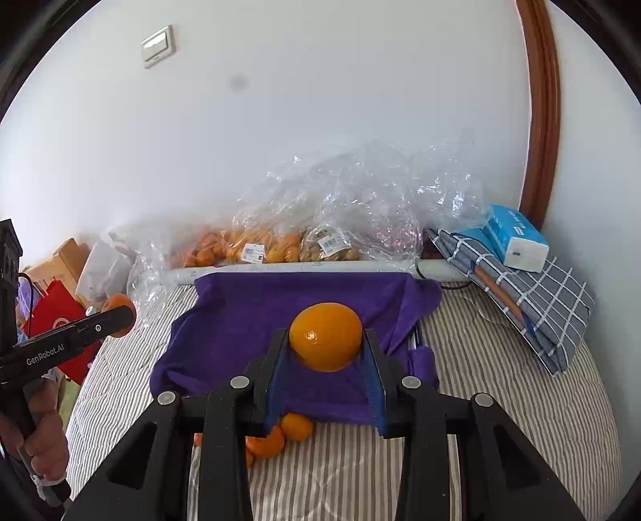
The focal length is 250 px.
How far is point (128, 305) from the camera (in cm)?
15.9
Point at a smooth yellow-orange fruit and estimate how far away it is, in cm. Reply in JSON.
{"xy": [325, 333], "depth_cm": 10.5}
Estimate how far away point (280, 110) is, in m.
0.391
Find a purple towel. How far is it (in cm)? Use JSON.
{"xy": [234, 317], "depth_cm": 36.8}
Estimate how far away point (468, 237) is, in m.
0.347
